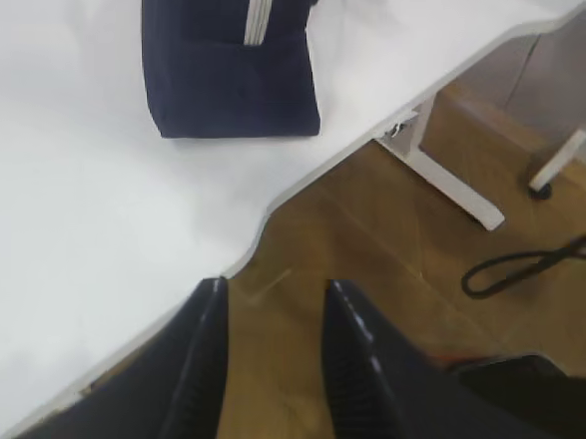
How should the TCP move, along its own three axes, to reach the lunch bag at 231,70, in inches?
left: 1.3 in, up: 0.8 in, forward: 11.7 in
